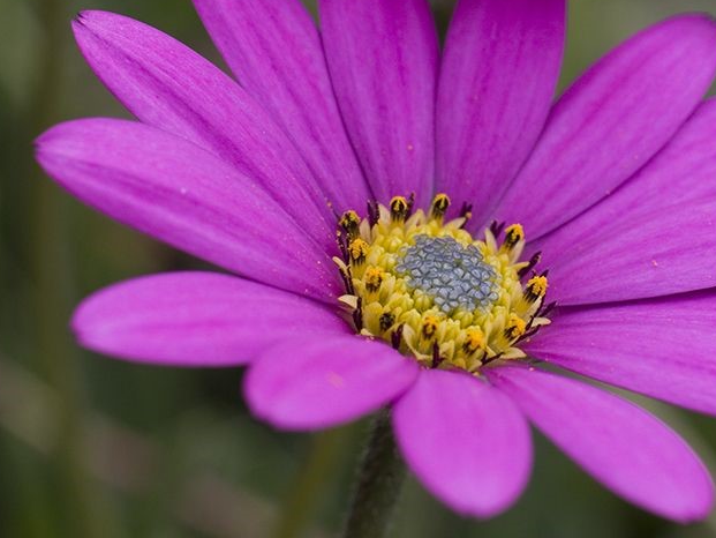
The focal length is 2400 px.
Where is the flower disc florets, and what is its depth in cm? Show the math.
Location: (438, 284)
Opposite edges: (339, 243), (540, 326)
Size in pixels = √((540 - 339)² + (326 - 243)²) = 217 px
True size ≈ 1.4 cm
Distance = focal length × true size / size in pixels = 2400 × 1.4 / 217 = 15.5 cm
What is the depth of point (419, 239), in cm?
15.7
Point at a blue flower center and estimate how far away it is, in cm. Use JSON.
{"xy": [449, 274], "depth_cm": 15.4}
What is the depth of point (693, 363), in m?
0.136
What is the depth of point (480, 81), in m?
0.154
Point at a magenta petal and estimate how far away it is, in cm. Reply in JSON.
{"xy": [699, 366], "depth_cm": 13.5}
